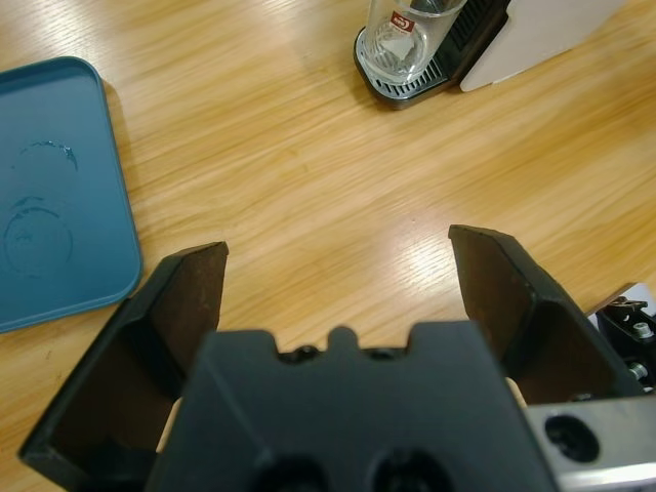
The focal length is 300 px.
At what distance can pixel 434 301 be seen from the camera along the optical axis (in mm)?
309

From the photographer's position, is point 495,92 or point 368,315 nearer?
point 368,315

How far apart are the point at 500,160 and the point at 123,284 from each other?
0.395 m

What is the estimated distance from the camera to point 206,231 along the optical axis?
28.8 cm

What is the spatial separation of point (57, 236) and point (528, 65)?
19.88 inches

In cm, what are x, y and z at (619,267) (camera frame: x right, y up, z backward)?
(31.9, -0.2, -33.6)

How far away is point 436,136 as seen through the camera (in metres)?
0.322

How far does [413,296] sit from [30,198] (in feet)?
1.214

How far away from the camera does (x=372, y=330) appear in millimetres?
300

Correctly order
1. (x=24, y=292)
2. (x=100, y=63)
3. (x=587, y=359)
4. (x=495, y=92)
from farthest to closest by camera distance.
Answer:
1. (x=495, y=92)
2. (x=100, y=63)
3. (x=24, y=292)
4. (x=587, y=359)

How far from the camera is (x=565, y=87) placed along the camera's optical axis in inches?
13.55

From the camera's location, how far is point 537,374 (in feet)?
0.266

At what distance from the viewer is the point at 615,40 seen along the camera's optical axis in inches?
14.13

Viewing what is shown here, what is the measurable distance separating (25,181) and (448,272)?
411 millimetres

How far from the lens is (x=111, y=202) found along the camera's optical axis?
0.911 ft

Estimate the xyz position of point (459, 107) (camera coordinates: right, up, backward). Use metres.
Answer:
(0.134, 0.171, -0.327)

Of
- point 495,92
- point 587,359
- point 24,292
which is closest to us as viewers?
point 587,359

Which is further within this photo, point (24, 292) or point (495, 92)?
point (495, 92)

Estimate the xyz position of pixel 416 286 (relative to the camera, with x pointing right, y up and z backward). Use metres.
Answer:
(0.083, -0.021, -0.308)

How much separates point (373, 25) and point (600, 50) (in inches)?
12.40

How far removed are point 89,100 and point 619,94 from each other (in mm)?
579

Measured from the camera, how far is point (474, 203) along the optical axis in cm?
32.1

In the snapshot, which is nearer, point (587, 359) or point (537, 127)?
point (587, 359)
